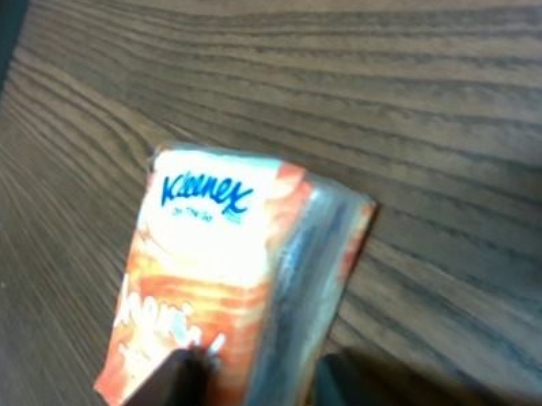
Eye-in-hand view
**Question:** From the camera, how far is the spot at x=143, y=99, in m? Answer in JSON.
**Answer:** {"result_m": 0.172}

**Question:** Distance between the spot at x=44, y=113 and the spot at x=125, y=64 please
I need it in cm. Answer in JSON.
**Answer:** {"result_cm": 7.5}

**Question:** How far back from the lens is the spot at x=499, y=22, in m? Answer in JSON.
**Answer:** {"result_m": 0.093}

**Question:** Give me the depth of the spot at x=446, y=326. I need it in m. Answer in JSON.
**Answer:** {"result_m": 0.090}

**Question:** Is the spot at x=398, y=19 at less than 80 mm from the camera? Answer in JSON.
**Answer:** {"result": false}

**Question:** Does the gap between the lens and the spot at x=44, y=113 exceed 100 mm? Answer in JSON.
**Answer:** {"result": true}

